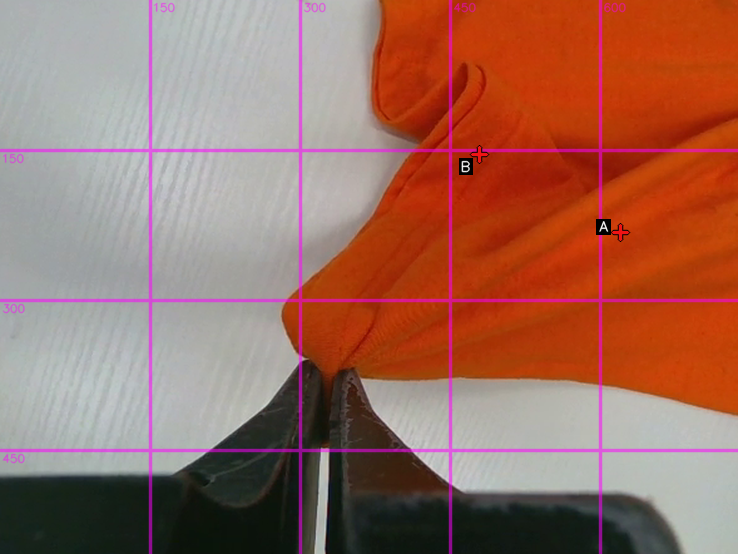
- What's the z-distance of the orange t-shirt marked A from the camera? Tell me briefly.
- Close to 22.8 centimetres.
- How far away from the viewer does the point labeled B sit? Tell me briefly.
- Around 21.8 centimetres.
